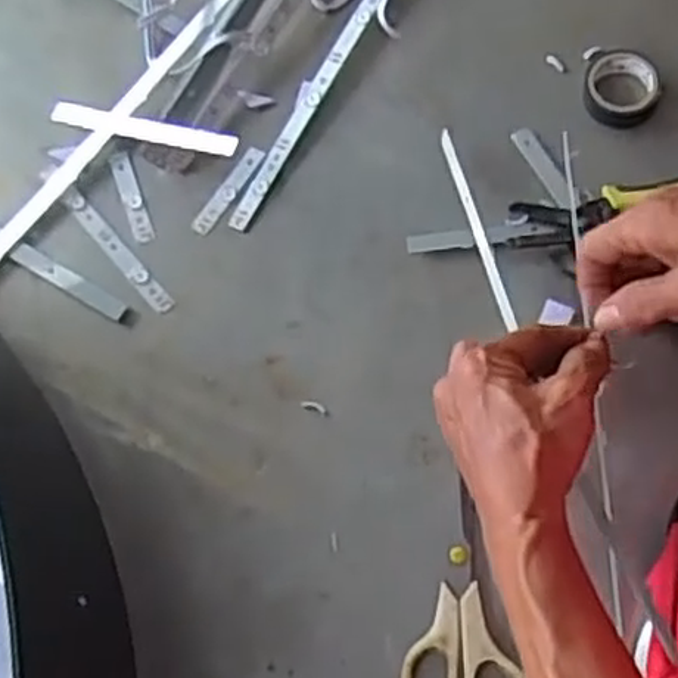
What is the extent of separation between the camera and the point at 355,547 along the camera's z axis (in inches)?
24.49

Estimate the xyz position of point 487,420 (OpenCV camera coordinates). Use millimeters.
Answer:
(76, 41, 498)

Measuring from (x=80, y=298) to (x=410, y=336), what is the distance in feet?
0.754

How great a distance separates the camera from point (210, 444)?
65.7 cm

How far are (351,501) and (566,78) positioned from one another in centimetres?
34.4

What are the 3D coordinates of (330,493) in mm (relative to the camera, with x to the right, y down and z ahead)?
(-4, 97, 636)

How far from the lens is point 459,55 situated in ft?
2.374

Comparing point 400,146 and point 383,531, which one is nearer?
point 383,531

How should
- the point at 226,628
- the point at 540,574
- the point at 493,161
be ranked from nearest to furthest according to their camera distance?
the point at 540,574, the point at 226,628, the point at 493,161

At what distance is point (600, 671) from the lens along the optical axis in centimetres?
42.6

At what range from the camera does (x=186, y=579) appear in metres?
0.630

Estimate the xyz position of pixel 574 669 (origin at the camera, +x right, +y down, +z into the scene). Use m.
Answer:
(0.102, 0.143, 0.426)

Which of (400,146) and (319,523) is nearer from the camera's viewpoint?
(319,523)

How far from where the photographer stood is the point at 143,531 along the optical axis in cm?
64.1

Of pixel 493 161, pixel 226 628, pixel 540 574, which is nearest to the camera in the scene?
pixel 540 574

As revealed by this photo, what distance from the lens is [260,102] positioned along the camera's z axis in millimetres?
735

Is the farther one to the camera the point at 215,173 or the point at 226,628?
the point at 215,173

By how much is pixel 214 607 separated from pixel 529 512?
0.782ft

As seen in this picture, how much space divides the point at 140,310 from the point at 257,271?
83 millimetres

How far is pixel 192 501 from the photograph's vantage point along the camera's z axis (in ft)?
2.124

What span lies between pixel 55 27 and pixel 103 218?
0.173m

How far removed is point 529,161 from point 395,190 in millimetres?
98

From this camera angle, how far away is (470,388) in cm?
50.9
